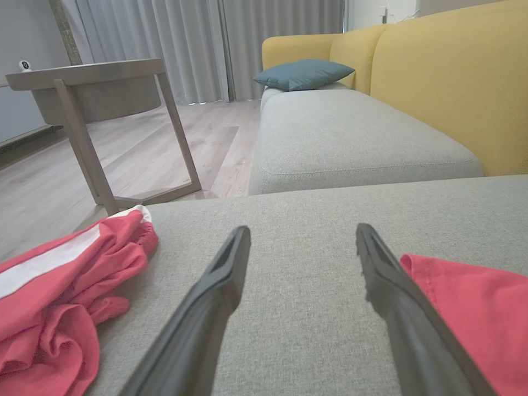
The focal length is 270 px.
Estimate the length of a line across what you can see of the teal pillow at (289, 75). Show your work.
Actual size ≈ 65.1 cm
Edges: (253, 78), (354, 70)
Apparent size = √((354 − 253)² + (78 − 70)²) = 101 px
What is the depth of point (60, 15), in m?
2.394
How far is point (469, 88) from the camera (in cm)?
71.4
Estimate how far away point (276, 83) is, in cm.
162.6
